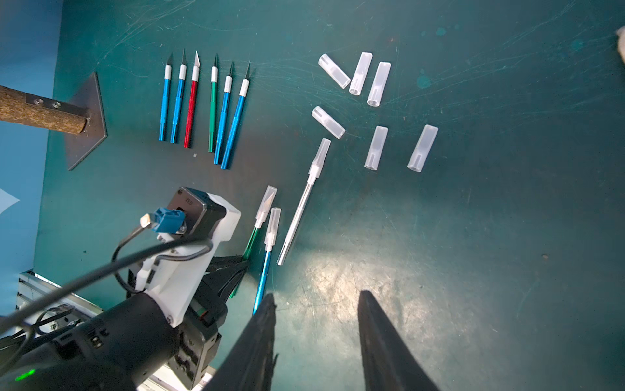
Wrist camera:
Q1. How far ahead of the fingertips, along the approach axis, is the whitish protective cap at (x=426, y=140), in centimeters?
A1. About 13.7cm

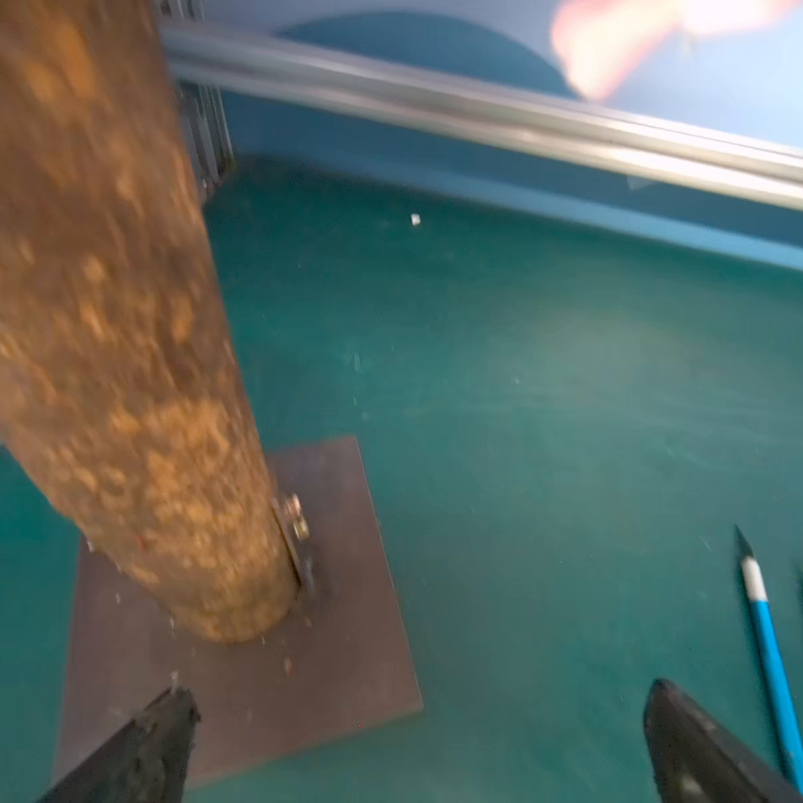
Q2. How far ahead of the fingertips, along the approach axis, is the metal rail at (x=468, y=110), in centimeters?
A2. About 34.8cm

